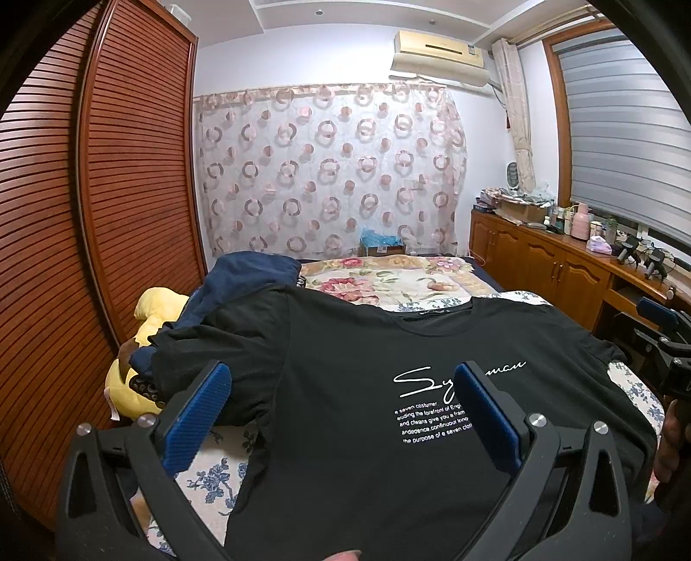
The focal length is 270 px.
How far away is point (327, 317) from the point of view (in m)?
0.381

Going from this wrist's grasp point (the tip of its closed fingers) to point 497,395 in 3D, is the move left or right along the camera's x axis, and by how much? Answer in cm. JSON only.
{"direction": "right", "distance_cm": 5.6}

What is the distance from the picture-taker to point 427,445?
0.708 feet

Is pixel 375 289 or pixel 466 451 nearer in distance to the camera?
pixel 466 451

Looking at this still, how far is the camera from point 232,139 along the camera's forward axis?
69.95 inches

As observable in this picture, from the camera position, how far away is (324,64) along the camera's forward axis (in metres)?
1.592

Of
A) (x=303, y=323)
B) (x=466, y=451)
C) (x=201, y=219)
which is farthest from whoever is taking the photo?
(x=201, y=219)

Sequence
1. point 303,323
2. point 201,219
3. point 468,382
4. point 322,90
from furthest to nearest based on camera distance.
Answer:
point 201,219
point 322,90
point 303,323
point 468,382

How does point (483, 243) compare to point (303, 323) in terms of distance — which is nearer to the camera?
point (303, 323)

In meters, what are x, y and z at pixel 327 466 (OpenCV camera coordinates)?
(-0.014, 0.161, 0.197)

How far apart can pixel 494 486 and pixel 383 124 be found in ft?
7.369

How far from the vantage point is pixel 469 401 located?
0.092m

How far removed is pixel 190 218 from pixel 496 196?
80.35 inches

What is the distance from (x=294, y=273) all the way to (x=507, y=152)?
256.6 cm

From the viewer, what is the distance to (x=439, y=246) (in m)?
2.224

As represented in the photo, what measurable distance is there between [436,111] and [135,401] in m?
2.508

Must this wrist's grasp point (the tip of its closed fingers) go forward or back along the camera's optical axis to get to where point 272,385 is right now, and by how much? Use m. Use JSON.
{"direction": "forward", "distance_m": 0.109}

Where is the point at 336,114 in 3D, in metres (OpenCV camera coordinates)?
(-0.052, -1.365, 1.781)

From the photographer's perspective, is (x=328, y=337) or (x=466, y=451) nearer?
(x=466, y=451)

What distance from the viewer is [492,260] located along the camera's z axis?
1.924m

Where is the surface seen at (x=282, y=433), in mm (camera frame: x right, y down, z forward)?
(-58, 140, 220)

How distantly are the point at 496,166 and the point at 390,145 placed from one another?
1.065 metres

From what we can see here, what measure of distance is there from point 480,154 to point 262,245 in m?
2.107

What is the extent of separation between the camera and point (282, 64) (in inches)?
61.62

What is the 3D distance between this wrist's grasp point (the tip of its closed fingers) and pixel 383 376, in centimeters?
20.7

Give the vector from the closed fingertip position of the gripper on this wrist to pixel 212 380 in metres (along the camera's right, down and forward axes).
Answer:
(-0.053, 0.004, -0.036)

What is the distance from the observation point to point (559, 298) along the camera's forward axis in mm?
1171
